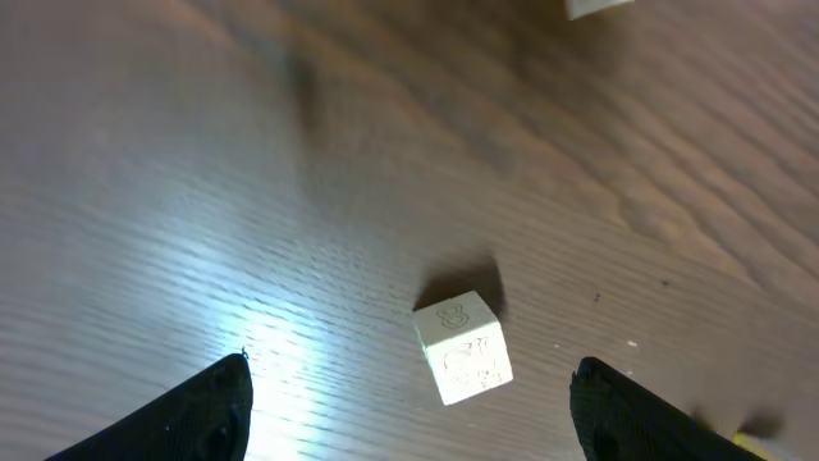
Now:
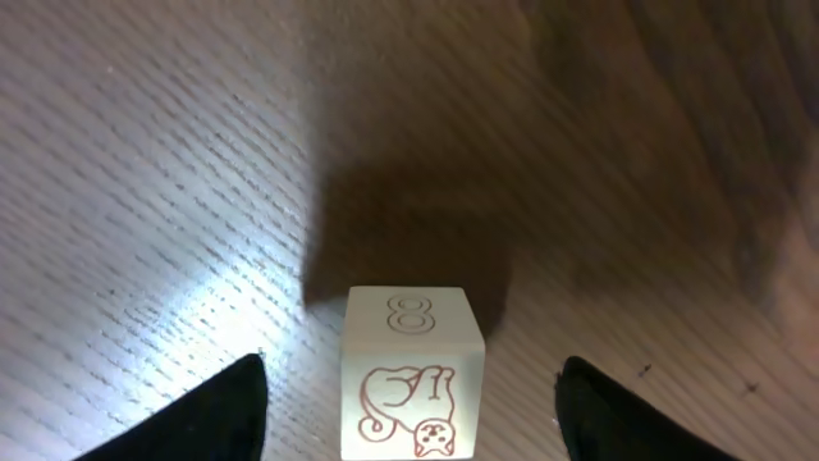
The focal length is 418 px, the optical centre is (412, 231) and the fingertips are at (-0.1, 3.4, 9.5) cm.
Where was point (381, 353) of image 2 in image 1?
[447, 342]
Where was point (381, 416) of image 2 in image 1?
[458, 375]
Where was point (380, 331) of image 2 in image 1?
[441, 330]
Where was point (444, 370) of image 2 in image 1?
[482, 339]
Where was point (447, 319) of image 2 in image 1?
[473, 312]
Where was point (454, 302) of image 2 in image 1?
[474, 301]
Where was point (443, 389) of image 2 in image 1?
[485, 349]
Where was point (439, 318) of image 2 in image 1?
[469, 313]
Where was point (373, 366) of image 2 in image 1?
[445, 350]
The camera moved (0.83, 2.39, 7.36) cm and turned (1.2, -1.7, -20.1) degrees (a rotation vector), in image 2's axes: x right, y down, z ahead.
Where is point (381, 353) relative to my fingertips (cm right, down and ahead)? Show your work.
Same point in image 1: (447, 342)
Lens distortion: small
Without the rotation = (447, 342) rotated by (-1.2, 1.7, 20.1) degrees = (417, 359)
Parallax in x = 417 - 381 = 36 px
Pixels from centre = 417 - 412 = 5 px
Depth = (focal length * move right - pixels from centre * move ahead) / parallax = (418 * 0.83 - 5 * 7.36) / 36 = (346.94 - 36.8) / 36 = 310.14 / 36 = 8.6 cm
Right of the camera = (x - centre x) * depth / focal length = (381 - 412) * 8.6 / 418 = -0.6 cm
Down from the camera = (y - centre y) * depth / focal length = (353 - 231) * 8.6 / 418 = 2.5 cm
Offset = (right, down, depth) - fingertips = (-0.6, 2.5, 8.6) - (-0.1, 3.4, 9.5) = (-0.5, -0.9, -0.9) cm
If I closed now, would that point be between the fingertips? maybe
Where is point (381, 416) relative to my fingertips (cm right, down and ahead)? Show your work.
Same point in image 1: (458, 375)
Lens distortion: small
Without the rotation = (458, 375) rotated by (-1.2, 1.7, 20.1) degrees = (416, 394)
Parallax in x = 416 - 381 = 35 px
Pixels from centre = 416 - 412 = 4 px
Depth = (focal length * move right - pixels from centre * move ahead) / parallax = (418 * 0.83 - 4 * 7.36) / 35 = (346.94 - 29.44) / 35 = 317.5 / 35 = 9.1 cm
Right of the camera = (x - centre x) * depth / focal length = (381 - 412) * 9.1 / 418 = -0.7 cm
Down from the camera = (y - centre y) * depth / focal length = (416 - 231) * 9.1 / 418 = 4.0 cm
Offset = (right, down, depth) - fingertips = (-0.7, 4.0, 9.1) - (-0.1, 3.4, 9.5) = (-0.6, 0.6, -0.4) cm
If I closed now, would that point be between the fingertips? yes
